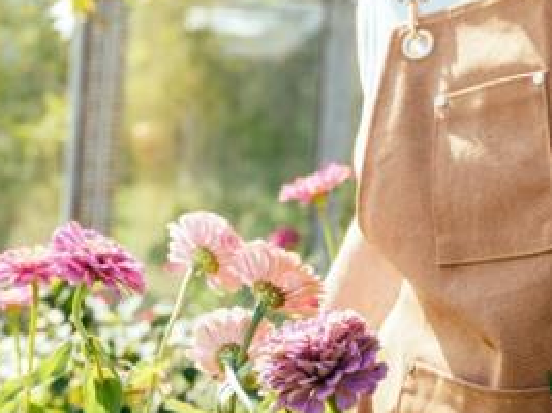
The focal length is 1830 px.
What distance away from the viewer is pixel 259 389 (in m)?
1.47

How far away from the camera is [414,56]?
1616 millimetres

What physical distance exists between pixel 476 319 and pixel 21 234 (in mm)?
3966

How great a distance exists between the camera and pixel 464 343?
1.57 meters

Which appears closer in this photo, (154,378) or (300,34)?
(154,378)

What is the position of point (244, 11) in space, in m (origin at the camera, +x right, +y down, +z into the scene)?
(-0.10, -0.63, 5.94)

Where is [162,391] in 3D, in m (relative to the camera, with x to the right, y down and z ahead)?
(-0.10, 0.16, 1.65)

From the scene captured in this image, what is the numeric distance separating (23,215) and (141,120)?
0.49m

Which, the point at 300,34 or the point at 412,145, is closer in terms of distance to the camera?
the point at 412,145

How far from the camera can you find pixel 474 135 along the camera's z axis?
154cm

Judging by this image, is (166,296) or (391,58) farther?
(166,296)

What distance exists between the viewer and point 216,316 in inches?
56.9

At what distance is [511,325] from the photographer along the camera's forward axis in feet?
4.92

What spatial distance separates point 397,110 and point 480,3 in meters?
0.12

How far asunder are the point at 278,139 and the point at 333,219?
88 centimetres

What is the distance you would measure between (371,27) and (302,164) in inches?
174

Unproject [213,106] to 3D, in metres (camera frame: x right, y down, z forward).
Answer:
(-0.20, -0.33, 5.99)

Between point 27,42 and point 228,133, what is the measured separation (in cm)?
91

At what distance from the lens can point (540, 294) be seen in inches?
58.6

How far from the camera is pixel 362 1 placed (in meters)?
1.73

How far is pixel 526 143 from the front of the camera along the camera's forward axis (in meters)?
1.50
